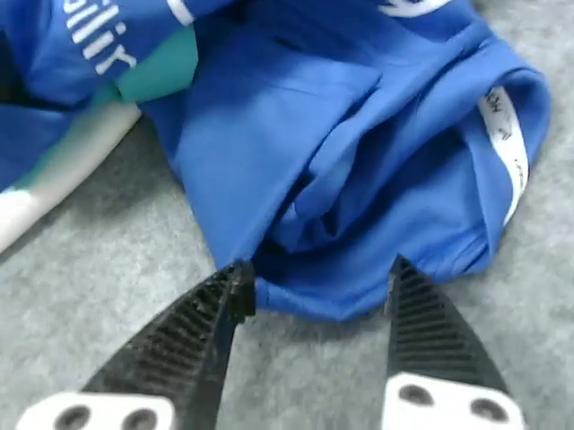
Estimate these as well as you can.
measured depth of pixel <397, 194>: 14.8 cm
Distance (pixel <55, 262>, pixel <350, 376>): 13.5 cm
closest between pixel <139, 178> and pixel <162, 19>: Pixel <162, 19>
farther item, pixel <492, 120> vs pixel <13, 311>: Pixel <13, 311>
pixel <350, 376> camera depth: 13.2 cm
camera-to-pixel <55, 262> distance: 18.0 cm
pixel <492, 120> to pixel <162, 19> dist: 12.4 cm
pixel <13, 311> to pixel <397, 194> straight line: 16.8 cm
